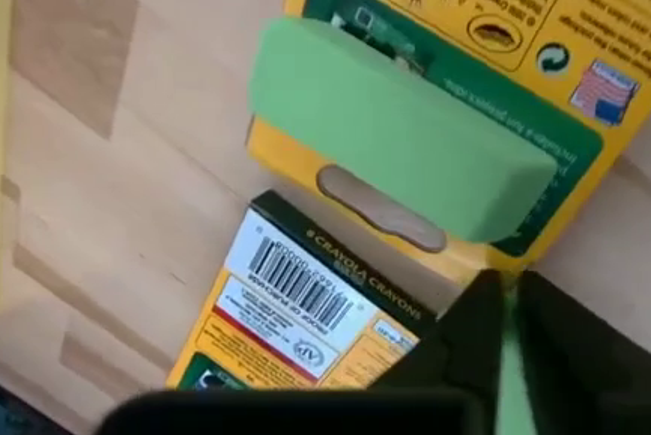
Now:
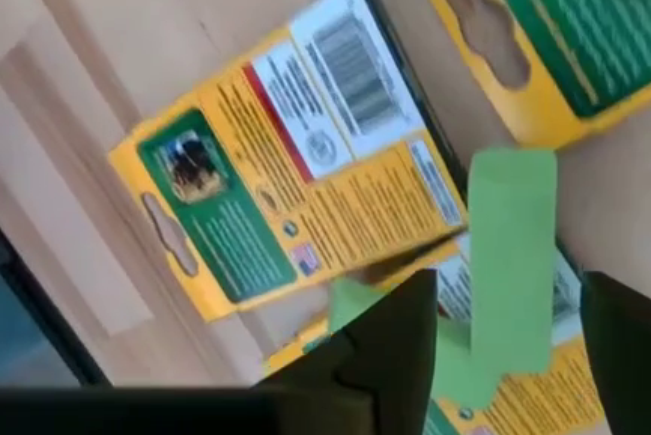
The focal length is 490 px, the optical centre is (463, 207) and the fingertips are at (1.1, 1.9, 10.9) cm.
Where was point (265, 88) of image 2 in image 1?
[237, 319]
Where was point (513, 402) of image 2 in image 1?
out of view
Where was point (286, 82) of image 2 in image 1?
[250, 309]
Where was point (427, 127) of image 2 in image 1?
[380, 306]
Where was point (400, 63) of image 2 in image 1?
[330, 262]
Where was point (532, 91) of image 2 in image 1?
[455, 247]
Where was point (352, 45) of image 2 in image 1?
[284, 265]
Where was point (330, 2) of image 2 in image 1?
[244, 235]
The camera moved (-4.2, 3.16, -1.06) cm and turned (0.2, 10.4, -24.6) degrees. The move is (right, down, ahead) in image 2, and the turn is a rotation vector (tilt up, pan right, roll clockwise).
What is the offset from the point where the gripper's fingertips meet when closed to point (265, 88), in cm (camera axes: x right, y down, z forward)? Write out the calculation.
In image 1: (237, 319)
Lens distortion: small
With the camera's turn undone = (237, 319) rotated by (-0.2, -10.4, 24.6) degrees = (89, 197)
Parallax in x = 89 - 265 = -176 px
Pixels from centre = 89 - 463 = -374 px
Depth = (focal length × move right - pixels from centre × move ahead) / parallax = (490 × (-4.2) - (-374) × (-1.06)) / (-176) = (-2058 - 396.44) / (-176) = -2454.44 / (-176) = 13.9 cm
Right of the camera = (x - centre x) × depth / focal length = (265 - 463) × 13.9 / 490 = -5.6 cm
Down from the camera = (y - centre y) × depth / focal length = (88 - 207) × 13.9 / 490 = -3.4 cm
From the fingertips = (right, down, depth) - fingertips = (-5.6, -3.4, 13.9) - (1.1, 1.9, 10.9) = (-6.7, -5.3, 3.0) cm
Between the fingers? no
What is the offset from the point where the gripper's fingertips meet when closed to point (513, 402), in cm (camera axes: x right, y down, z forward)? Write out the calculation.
In image 1: out of view, so can't triangulate
Estimated depth ≈ 15.1 cm
Right of the camera = (x - centre x) × depth / focal length = (513 - 463) × 15.1 / 490 = 1.5 cm
Down from the camera = (y - centre y) × depth / focal length = (402 - 207) × 15.1 / 490 = 6.0 cm
From the fingertips = (right, down, depth) - fingertips = (1.5, 6.0, 15.1) - (1.1, 1.9, 10.9) = (0.4, 4.1, 4.2) cm
Between the fingers? no
